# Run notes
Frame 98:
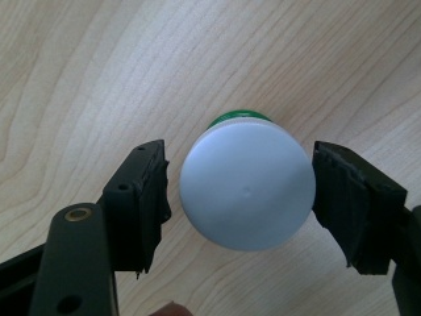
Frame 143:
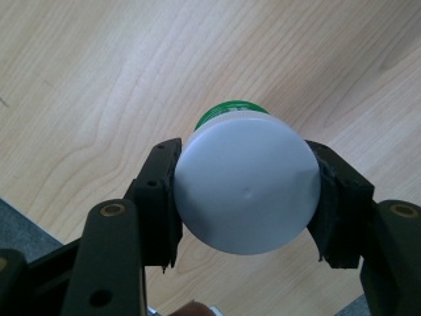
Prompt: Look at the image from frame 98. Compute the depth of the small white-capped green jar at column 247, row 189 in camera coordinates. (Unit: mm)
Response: I'd say 85 mm.

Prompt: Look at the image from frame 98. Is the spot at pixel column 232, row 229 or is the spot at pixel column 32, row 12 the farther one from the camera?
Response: My answer is the spot at pixel column 32, row 12.

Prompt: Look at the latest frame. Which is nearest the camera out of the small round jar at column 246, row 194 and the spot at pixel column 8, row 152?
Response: That would be the small round jar at column 246, row 194.

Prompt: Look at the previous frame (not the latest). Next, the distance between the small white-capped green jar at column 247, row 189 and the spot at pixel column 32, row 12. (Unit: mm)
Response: Estimated: 128 mm.

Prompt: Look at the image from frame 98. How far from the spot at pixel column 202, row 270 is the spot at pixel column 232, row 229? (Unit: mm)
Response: The distance is about 76 mm.

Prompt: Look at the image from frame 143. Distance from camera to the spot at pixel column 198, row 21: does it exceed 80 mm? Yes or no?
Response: Yes.

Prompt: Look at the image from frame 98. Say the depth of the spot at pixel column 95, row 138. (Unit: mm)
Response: Approximately 141 mm.

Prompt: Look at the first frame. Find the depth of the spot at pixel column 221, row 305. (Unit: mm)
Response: Roughly 156 mm from the viewpoint.

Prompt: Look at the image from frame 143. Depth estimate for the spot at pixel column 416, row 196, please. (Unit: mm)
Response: Close to 206 mm.

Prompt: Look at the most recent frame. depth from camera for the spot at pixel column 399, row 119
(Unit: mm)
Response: Approximately 192 mm.

